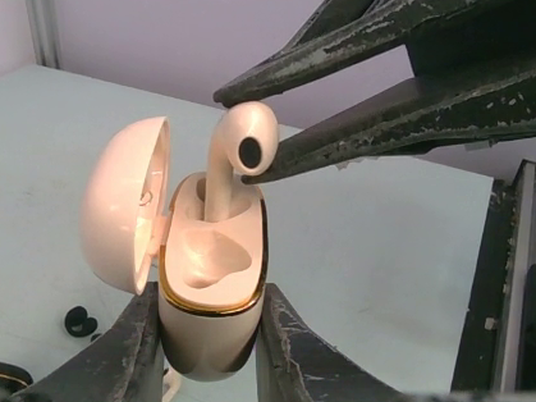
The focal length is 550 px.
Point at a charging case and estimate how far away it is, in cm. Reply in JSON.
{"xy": [207, 252], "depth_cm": 11.9}
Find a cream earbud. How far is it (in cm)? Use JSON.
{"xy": [246, 131], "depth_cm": 11.9}
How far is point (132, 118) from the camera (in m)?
0.73
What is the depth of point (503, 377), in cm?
41.5
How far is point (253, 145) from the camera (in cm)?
12.0
